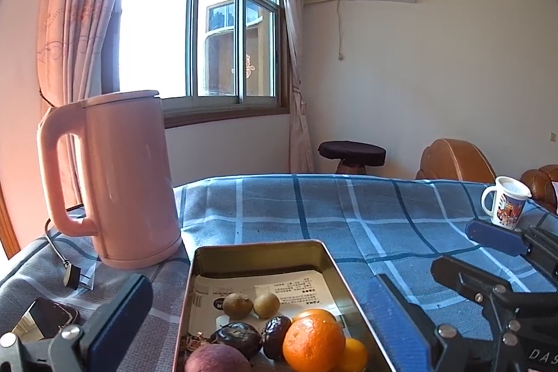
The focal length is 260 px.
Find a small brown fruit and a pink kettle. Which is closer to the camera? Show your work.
Small brown fruit: pixel (238, 305), depth ~ 23.7 cm
Pink kettle: pixel (129, 220), depth ~ 30.7 cm
Comparison: 23.7 < 30.7
Closer: small brown fruit
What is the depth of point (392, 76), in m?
2.058
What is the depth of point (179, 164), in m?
1.334
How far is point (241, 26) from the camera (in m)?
1.609
